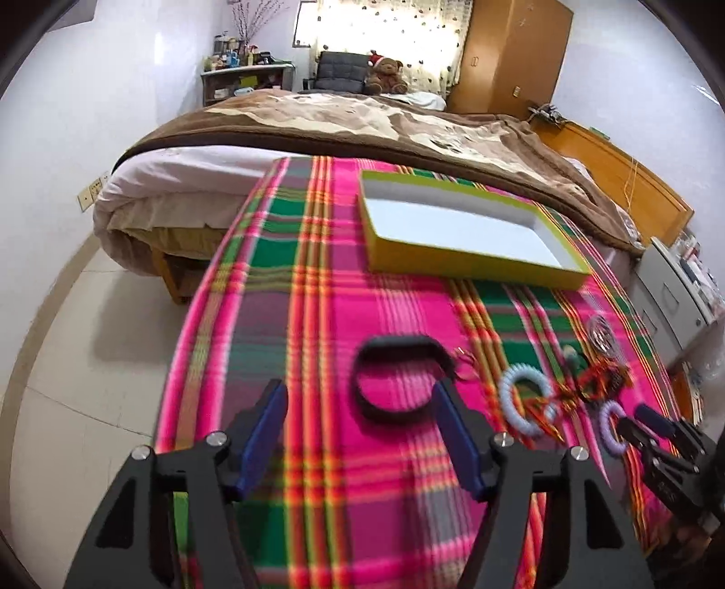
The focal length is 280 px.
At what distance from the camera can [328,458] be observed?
0.427 ft

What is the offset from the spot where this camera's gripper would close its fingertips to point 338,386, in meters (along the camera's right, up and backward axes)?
(-0.012, -0.009, -0.028)

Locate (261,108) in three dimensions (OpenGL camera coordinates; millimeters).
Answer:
(-319, 667, -697)

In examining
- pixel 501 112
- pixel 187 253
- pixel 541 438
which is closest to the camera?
pixel 541 438

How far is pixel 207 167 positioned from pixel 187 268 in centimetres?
35.9

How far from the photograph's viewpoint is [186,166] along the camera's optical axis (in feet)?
1.376

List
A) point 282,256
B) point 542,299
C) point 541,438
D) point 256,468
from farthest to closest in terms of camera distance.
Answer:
point 542,299
point 282,256
point 541,438
point 256,468

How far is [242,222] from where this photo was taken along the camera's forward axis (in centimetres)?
24.5

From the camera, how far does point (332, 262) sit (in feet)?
0.747

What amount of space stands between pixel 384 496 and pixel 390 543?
0.089 feet

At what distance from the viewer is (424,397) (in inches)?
6.39

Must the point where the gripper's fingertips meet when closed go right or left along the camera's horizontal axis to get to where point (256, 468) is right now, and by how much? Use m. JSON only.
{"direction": "left", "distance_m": 0.033}

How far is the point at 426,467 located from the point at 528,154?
1.618 metres

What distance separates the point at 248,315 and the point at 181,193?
47.4 centimetres

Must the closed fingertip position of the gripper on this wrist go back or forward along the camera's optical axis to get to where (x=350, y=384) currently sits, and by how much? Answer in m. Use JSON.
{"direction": "forward", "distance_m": 0.030}

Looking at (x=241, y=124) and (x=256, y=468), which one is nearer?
(x=256, y=468)

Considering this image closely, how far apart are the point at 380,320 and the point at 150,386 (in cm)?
77.0

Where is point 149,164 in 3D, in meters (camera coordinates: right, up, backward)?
(-0.440, 0.309, -0.400)

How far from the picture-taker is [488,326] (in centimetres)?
20.9

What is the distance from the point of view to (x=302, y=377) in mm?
158

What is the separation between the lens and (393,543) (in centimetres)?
10.2

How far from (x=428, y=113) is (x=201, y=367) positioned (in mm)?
1894

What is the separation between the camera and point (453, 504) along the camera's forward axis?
11.9cm

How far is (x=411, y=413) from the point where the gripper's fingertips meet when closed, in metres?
0.040

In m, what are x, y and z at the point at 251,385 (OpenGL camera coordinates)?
(-0.062, -0.043, -0.148)

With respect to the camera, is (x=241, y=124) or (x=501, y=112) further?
(x=501, y=112)

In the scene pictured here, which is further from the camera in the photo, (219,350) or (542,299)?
(542,299)
